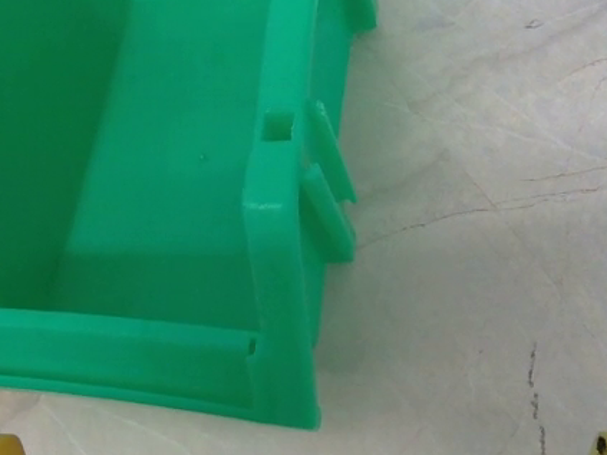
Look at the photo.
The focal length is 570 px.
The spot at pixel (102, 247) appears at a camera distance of 206 mm.
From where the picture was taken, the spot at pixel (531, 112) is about 184 mm away.
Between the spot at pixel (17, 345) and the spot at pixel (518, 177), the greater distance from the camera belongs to the spot at pixel (518, 177).
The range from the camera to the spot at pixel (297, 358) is 129 mm.
